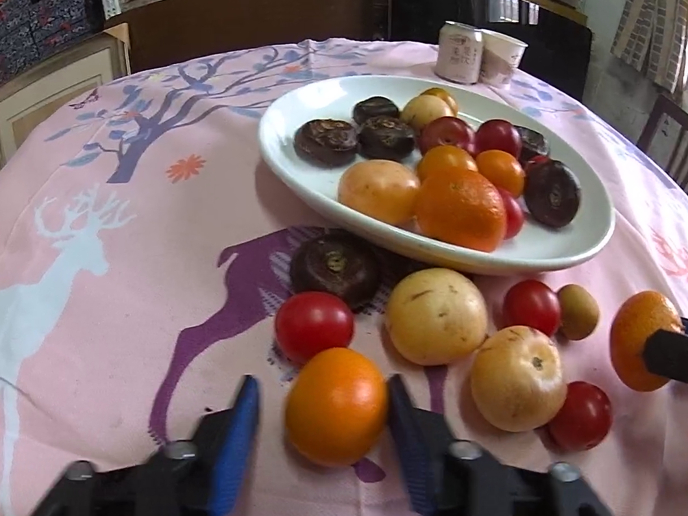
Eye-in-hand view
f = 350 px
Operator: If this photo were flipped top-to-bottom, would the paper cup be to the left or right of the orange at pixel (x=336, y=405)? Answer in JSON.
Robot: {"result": "right"}
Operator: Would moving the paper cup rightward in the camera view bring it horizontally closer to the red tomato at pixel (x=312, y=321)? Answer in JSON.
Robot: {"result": "no"}
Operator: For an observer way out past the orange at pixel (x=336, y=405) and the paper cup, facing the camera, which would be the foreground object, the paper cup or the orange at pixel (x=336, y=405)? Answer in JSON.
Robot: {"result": "the paper cup"}
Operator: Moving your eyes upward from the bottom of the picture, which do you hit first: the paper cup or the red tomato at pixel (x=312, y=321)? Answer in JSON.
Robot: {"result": "the red tomato"}
